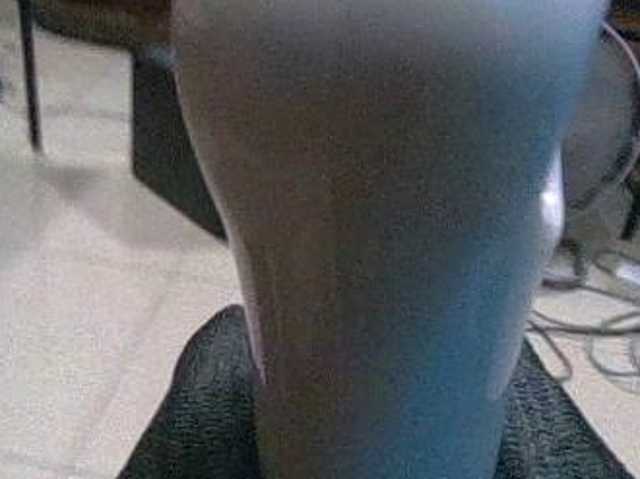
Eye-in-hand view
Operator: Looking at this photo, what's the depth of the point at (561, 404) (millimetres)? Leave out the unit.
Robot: 73
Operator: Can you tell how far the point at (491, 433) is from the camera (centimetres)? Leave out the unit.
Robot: 6.0
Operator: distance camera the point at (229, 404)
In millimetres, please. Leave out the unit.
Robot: 66
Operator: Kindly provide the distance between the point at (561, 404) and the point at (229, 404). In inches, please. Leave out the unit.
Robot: 1.2
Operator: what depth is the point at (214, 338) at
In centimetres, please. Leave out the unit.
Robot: 7.6
